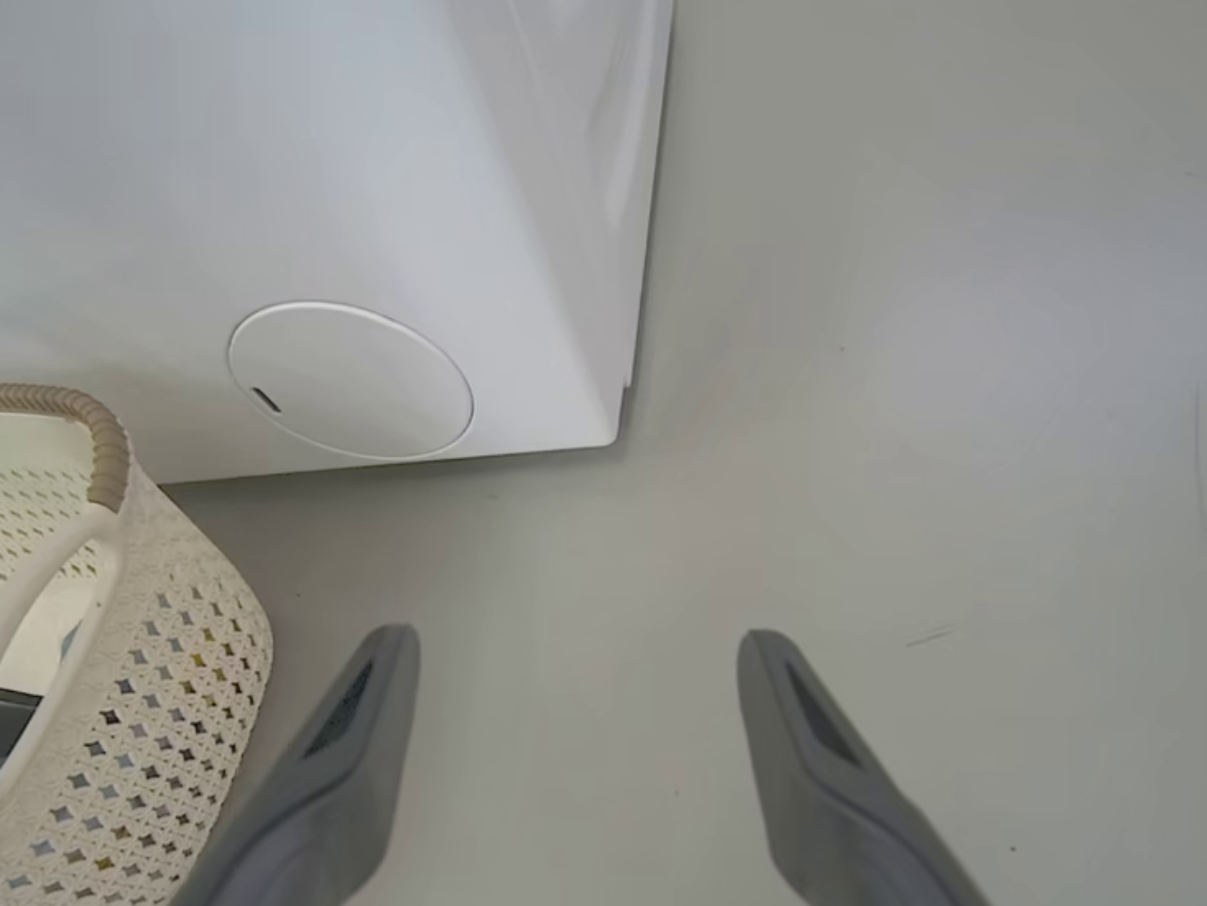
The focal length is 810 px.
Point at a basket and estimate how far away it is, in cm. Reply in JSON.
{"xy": [157, 670], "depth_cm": 31.6}
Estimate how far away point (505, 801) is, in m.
0.336
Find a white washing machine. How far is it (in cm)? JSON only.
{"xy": [157, 176], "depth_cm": 27.2}
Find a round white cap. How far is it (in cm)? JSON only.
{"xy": [349, 380], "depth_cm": 36.4}
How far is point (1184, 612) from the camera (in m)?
0.289
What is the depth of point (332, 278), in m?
0.308
